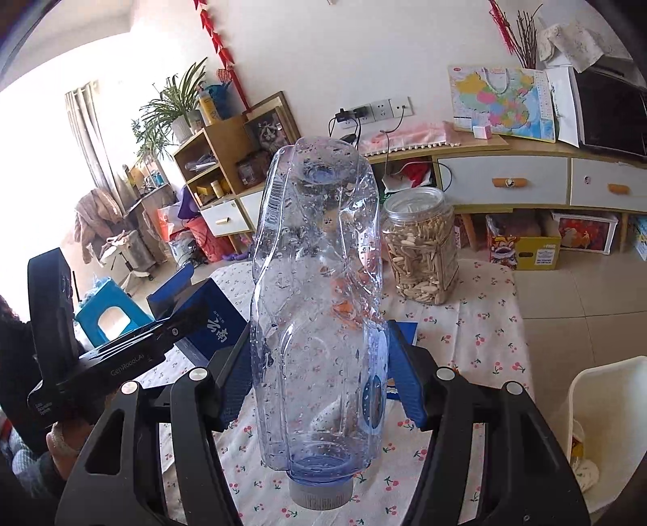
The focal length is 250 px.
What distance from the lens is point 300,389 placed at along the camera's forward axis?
78 mm

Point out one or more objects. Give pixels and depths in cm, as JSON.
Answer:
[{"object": "crumpled bottle", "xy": [319, 291], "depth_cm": 9.0}, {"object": "sideboard", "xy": [505, 184], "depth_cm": 60.8}]

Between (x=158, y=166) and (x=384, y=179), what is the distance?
80.69 inches

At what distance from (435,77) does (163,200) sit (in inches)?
89.28

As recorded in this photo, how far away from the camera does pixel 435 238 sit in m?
0.29

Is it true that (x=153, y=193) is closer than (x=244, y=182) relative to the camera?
No

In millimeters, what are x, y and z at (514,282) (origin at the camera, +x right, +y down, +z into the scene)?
(303, 28, 311)

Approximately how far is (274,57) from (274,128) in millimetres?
393

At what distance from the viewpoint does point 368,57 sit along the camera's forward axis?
0.76 metres

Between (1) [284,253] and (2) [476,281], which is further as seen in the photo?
(2) [476,281]

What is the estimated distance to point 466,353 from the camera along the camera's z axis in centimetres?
25.7

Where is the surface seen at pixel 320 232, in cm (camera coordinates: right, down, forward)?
(-0.1, -1.2, 9.6)

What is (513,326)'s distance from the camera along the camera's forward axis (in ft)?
0.84

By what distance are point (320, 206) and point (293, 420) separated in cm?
8.3

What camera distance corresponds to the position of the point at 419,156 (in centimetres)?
70.5

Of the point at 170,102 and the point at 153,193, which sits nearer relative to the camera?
the point at 170,102

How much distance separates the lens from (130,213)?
2.04 m

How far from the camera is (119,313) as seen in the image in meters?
1.66
